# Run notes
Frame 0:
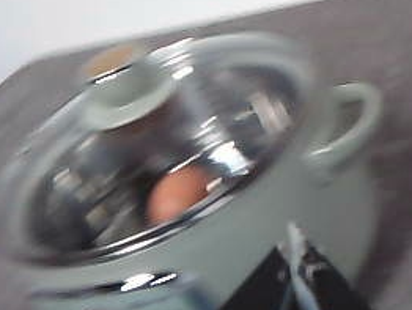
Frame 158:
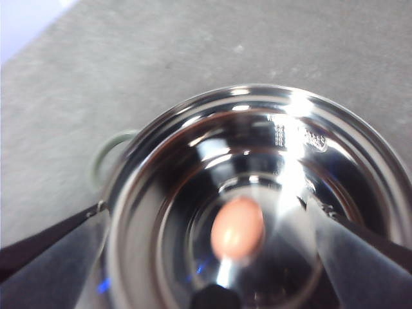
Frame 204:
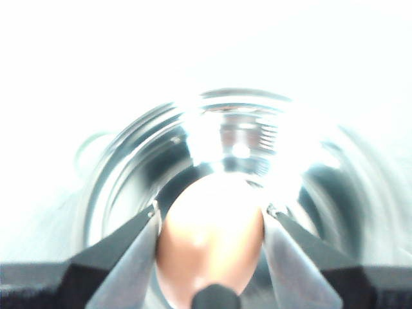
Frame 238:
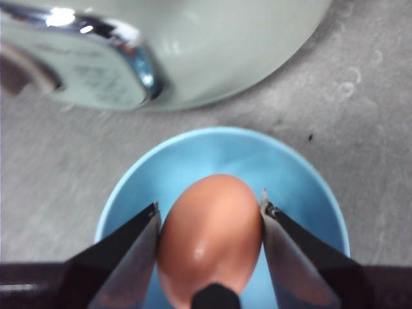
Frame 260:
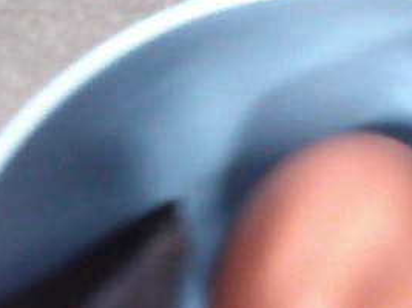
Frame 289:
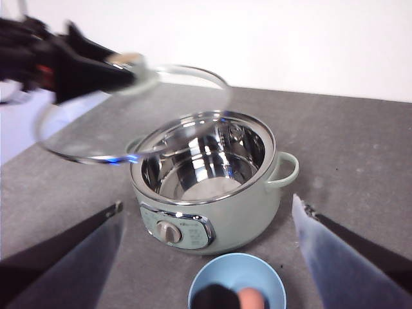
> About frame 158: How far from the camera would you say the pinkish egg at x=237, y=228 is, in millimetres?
Around 249 millimetres.
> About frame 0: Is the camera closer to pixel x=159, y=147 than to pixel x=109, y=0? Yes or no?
Yes.
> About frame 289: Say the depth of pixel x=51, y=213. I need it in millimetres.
It's 602 millimetres away.
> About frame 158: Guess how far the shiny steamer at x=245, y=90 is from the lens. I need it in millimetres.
Roughly 246 millimetres from the viewpoint.
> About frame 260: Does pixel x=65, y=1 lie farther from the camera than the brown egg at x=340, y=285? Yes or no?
Yes.
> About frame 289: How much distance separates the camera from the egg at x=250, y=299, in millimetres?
I'd say 368 millimetres.
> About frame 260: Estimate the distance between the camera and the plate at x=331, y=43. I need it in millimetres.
Maybe 113 millimetres.
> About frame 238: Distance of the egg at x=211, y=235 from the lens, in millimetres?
Depth: 101 millimetres.
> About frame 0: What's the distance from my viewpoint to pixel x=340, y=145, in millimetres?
That's 399 millimetres.
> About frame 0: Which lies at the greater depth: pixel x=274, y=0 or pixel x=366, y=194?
Pixel x=274, y=0 is the more distant one.
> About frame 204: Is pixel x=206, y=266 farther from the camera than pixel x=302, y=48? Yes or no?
No.
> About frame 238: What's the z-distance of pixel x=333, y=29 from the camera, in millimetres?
The depth is 220 millimetres.
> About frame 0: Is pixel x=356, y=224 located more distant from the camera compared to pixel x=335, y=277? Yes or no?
Yes.
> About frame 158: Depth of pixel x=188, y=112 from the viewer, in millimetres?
Roughly 247 millimetres from the viewpoint.
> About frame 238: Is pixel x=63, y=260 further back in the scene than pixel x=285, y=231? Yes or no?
Yes.
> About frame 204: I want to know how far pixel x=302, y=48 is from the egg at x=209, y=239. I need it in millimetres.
Close to 408 millimetres.
